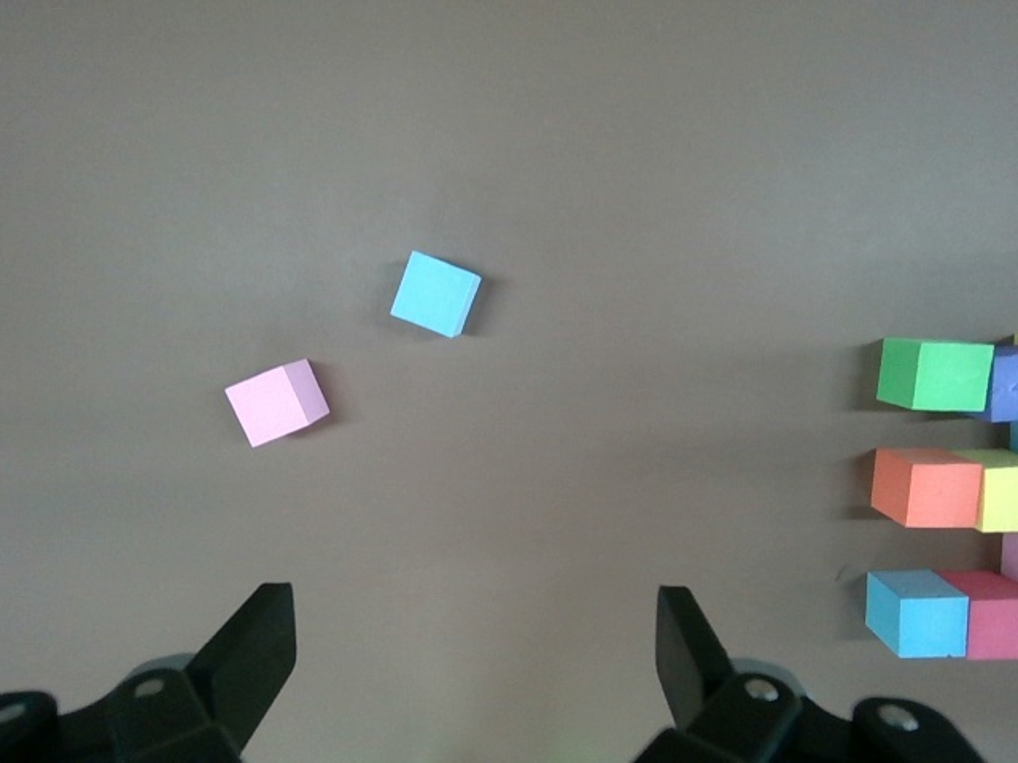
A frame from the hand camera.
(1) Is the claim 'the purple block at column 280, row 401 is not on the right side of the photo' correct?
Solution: Yes
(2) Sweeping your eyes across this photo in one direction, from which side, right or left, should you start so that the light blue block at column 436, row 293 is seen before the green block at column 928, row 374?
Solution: Left
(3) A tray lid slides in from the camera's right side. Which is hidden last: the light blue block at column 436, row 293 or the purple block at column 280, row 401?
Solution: The purple block
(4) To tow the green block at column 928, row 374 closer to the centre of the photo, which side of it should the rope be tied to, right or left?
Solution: Left
